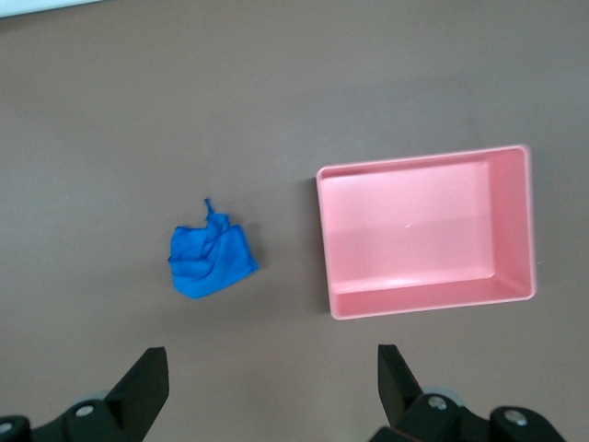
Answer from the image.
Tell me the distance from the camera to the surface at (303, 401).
68.5 centimetres
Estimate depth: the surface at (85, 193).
65.3 centimetres
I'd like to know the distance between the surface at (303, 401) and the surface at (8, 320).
59.0 centimetres
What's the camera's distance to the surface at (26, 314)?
68.0 centimetres
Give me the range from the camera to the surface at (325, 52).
61.5 centimetres
